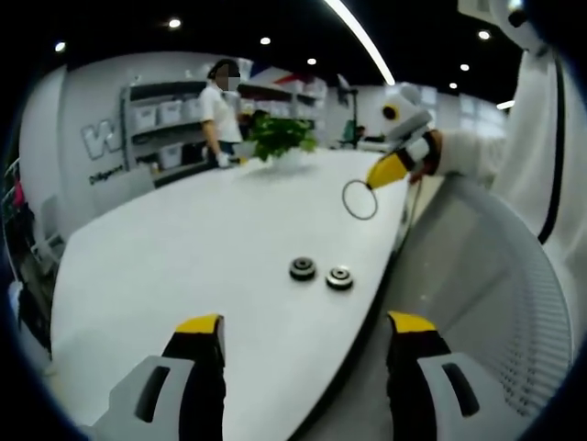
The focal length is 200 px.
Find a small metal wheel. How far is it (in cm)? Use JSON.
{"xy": [303, 268], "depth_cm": 30.3}
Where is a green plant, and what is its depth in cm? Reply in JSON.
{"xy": [276, 135], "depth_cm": 84.5}
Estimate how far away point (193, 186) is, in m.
0.84
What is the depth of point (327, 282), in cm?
28.4
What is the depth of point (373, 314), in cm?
25.5
